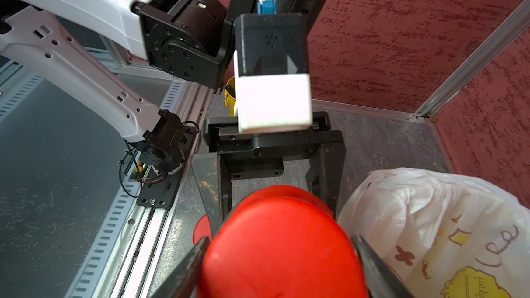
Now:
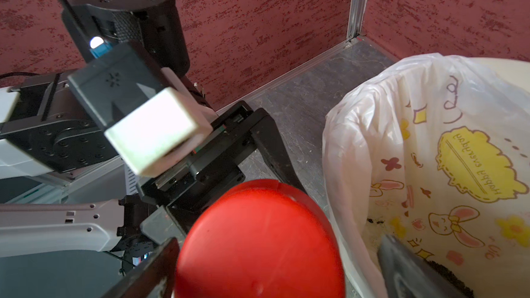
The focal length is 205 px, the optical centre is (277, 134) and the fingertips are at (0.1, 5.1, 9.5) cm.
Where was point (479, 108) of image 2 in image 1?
[523, 274]
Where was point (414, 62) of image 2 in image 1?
[486, 188]
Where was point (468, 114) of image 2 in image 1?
[506, 270]
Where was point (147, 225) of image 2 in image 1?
[197, 159]
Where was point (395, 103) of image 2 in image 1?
[446, 210]
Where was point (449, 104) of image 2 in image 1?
[493, 248]
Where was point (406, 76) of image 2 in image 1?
[473, 195]
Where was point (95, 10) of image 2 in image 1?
out of view
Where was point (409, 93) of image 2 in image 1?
[464, 211]
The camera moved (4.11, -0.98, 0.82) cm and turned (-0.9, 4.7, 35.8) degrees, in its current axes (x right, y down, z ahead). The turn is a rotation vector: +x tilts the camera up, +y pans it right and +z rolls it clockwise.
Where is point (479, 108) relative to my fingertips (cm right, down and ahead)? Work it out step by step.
Same point in image 1: (523, 274)
Lens distortion: small, but non-square pixels can throw off triangulation
Depth ≈ 21.6 cm
Right of the camera ≈ 21.4 cm
Down from the camera ≈ -2.5 cm
From the fingertips = (right, down, depth) − fingertips = (21.4, -2.5, 21.6) − (0.1, 5.1, 9.5) = (21.3, -7.6, 12.1) cm
Between the fingers? no
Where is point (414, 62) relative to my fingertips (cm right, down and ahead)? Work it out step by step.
Same point in image 1: (486, 188)
Lens distortion: small
With the camera's turn undone = (486, 188) rotated by (0.9, -4.7, -35.8) degrees = (447, 63)
Disparity in x = 447 − 414 = 33 px
Pixels from centre = 447 − 277 = 170 px
Depth = (focal length × move right − pixels from centre × move ahead) / disparity = (205 × 4.11 − 170 × 0.82) / 33 = (842.55 − 139.4) / 33 = 703.15 / 33 = 21.3 cm
Right of the camera ≈ 14.3 cm
Down from the camera ≈ -7.0 cm
From the fingertips = (right, down, depth) − fingertips = (14.3, -7.0, 21.3) − (0.1, 5.1, 9.5) = (14.2, -12.1, 11.8) cm
Between the fingers? no
